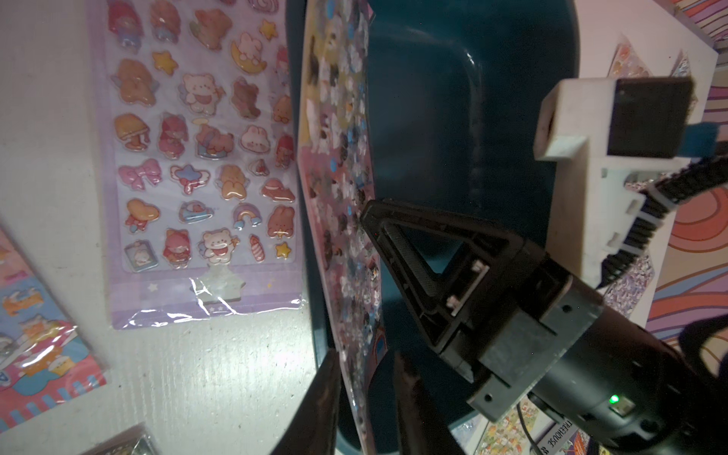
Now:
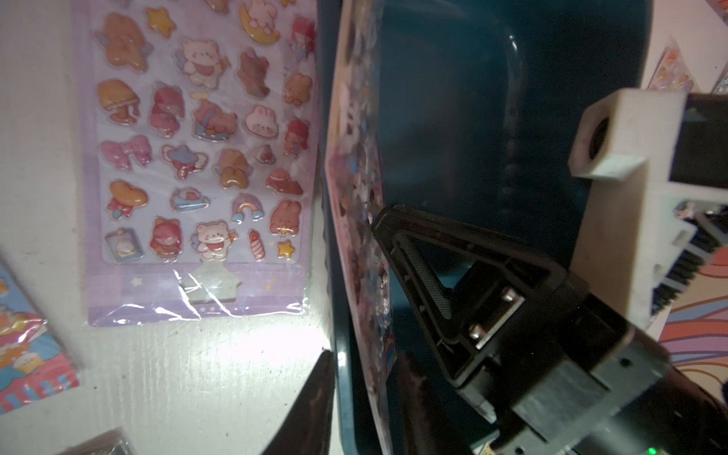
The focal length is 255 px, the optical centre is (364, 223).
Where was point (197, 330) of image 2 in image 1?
[208, 328]
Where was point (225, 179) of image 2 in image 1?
[226, 191]
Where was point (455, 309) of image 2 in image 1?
[438, 287]
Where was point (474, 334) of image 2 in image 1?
[450, 304]
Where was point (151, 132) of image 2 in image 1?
[160, 156]
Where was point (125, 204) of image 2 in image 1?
[140, 219]
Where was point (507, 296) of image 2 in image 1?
[475, 267]
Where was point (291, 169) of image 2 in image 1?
[283, 179]
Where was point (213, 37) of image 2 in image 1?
[209, 71]
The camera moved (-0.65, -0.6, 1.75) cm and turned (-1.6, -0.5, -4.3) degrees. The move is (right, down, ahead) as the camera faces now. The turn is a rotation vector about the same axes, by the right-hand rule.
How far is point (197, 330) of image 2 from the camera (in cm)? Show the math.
Same point in image 1: (208, 328)
Lens distortion: small
Without the rotation = (208, 328) rotated by (1.6, 0.5, 4.3) degrees = (206, 308)
Disparity in y = 308 - 330 = -22 px
Pixels from centre = 308 - 223 = 85 px
Depth = (focal length × move down - pixels from centre × move ahead) / disparity = (255 × (-0.6) - 85 × 1.75) / (-22) = (-153 - 148.75) / (-22) = -301.75 / (-22) = 13.7 cm
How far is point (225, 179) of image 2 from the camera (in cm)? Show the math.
Same point in image 1: (226, 191)
Lens distortion: small
Without the rotation = (226, 191) rotated by (1.6, 0.5, 4.3) degrees = (231, 174)
Disparity in x = 231 - 225 = 6 px, too small to triangulate
Depth by eye ≈ 12.4 cm
